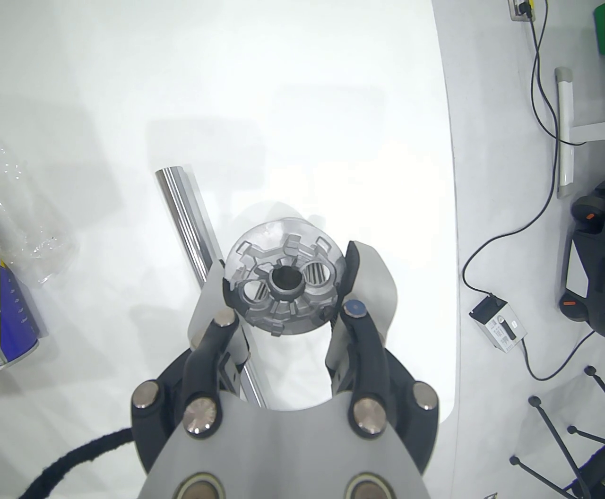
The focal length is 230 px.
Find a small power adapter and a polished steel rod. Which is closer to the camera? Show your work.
Small power adapter: pixel (497, 325), depth ≈ 83.0 cm
Polished steel rod: pixel (186, 213), depth ≈ 14.0 cm
Compare the depths: 14.0 < 83.0
Answer: polished steel rod
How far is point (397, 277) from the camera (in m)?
0.177
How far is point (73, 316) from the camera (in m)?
0.161
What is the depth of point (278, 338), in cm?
18.3
